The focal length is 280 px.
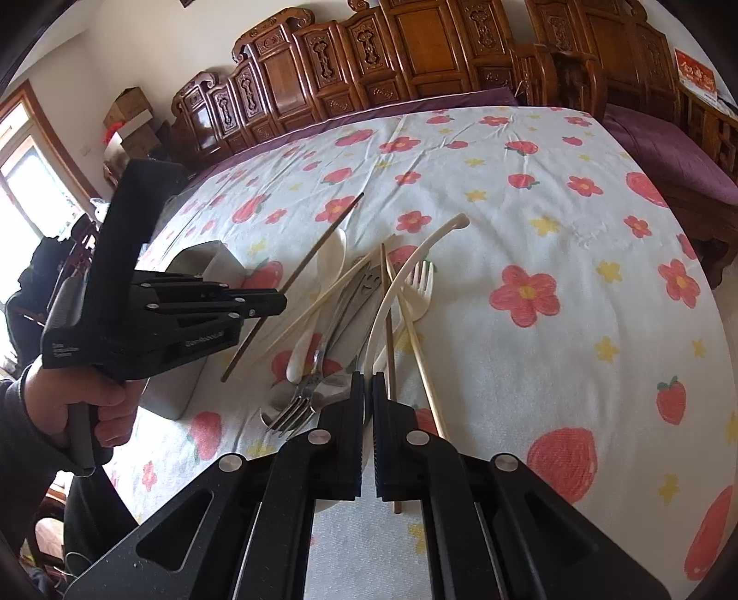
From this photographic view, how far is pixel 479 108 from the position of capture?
16.80 inches

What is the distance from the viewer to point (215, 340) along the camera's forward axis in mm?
139

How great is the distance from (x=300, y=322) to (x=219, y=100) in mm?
1743

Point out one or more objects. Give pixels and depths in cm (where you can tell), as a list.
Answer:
- metal fork (295,406): 18.5 cm
- large white ladle (401,276)

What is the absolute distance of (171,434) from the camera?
0.732 feet

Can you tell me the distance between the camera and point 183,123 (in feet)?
4.30

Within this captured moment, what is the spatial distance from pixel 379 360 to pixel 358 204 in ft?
0.70

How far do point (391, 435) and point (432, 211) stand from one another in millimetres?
247

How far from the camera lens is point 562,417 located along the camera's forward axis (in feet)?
0.44

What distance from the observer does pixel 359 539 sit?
0.433ft

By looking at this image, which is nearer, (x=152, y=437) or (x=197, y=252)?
(x=152, y=437)

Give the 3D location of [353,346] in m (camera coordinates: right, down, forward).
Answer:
(-0.011, 0.027, 0.216)

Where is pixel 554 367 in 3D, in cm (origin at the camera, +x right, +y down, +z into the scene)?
(12.1, 3.6, 15.3)

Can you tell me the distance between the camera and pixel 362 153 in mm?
427

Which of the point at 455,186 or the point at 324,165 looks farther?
the point at 324,165

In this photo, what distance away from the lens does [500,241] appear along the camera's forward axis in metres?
0.23

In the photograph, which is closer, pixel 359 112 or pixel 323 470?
pixel 323 470

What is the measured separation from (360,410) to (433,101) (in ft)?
3.68
